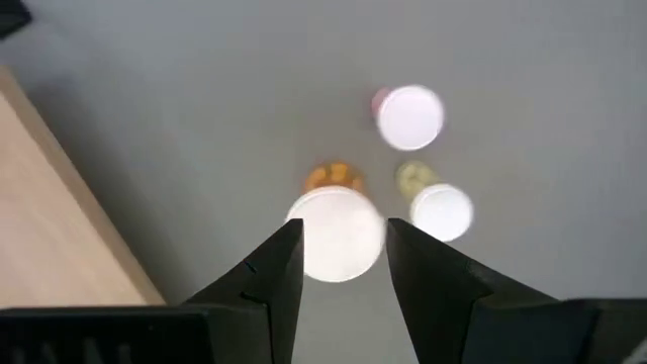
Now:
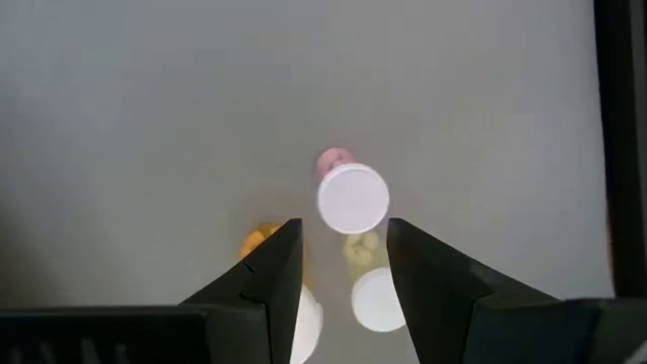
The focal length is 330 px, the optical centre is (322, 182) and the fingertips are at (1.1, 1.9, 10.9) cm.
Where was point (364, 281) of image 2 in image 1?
[423, 194]
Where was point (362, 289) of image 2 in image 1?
[421, 201]
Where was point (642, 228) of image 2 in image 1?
out of view
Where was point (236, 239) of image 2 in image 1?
[301, 174]
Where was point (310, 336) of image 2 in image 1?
[374, 242]
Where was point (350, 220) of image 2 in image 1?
[408, 137]
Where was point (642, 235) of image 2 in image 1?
out of view
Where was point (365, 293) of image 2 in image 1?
[424, 205]
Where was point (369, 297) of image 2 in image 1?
[428, 208]
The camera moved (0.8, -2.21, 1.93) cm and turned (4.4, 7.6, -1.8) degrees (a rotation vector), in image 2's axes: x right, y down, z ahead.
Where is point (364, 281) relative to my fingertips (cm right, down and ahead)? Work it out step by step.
Same point in image 1: (423, 194)
Lens distortion: small
Corrected for the turn = (423, 194) rotated by (-4.4, -7.6, 1.8) degrees = (376, 221)
Disparity in y = 221 − 281 = -60 px
Pixels from centre = 221 − 182 = 39 px
Depth = (focal length × move down − pixels from centre × move ahead) / disparity = (330 × (-2.21) − 39 × 1.93) / (-60) = (-729.3 − 75.27) / (-60) = -804.57 / (-60) = 13.4 cm
Right of the camera = (x − centre x) × depth / focal length = (364 − 322) × 13.4 / 330 = 1.7 cm
Down from the camera = (y − centre y) × depth / focal length = (281 − 182) × 13.4 / 330 = 4.0 cm
From the fingertips = (right, down, depth) − fingertips = (1.7, 4.0, 13.4) − (1.1, 1.9, 10.9) = (0.6, 2.1, 2.5) cm
Would the fingertips close on that exact spot? no
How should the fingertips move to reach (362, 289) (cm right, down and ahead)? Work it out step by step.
Same point in image 1: (421, 201)
Lens distortion: small
Corrected for the turn = (421, 201) rotated by (-4.4, -7.6, 1.8) degrees = (374, 228)
Disparity in y = 228 − 289 = -61 px
Pixels from centre = 228 − 182 = 46 px
Depth = (focal length × move down − pixels from centre × move ahead) / disparity = (330 × (-2.21) − 46 × 1.93) / (-61) = (-729.3 − 88.78) / (-61) = -818.08 / (-61) = 13.4 cm
Right of the camera = (x − centre x) × depth / focal length = (362 − 322) × 13.4 / 330 = 1.6 cm
Down from the camera = (y − centre y) × depth / focal length = (289 − 182) × 13.4 / 330 = 4.3 cm
From the fingertips = (right, down, depth) − fingertips = (1.6, 4.3, 13.4) − (1.1, 1.9, 10.9) = (0.5, 2.4, 2.5) cm
Would the fingertips close on that exact spot? no
